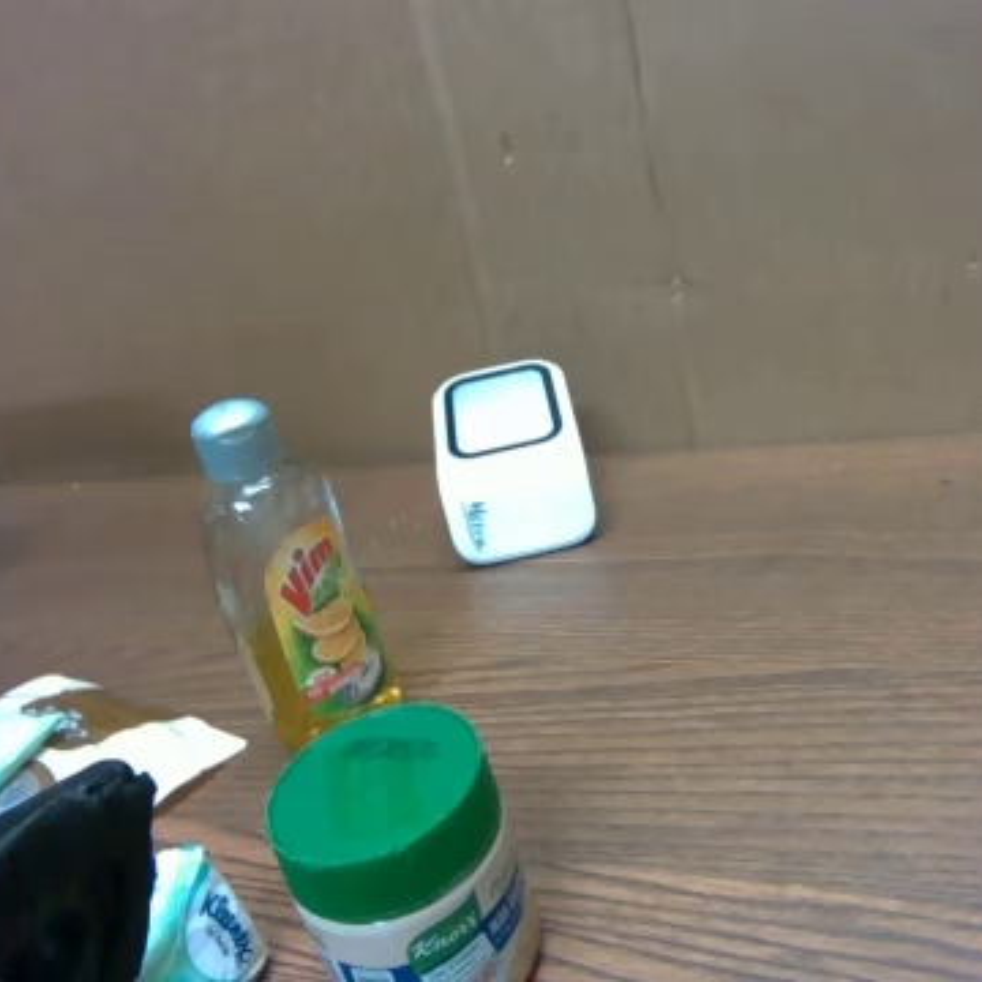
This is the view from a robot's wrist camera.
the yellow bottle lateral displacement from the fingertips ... Left: 5.4in
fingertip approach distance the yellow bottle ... 9.6in
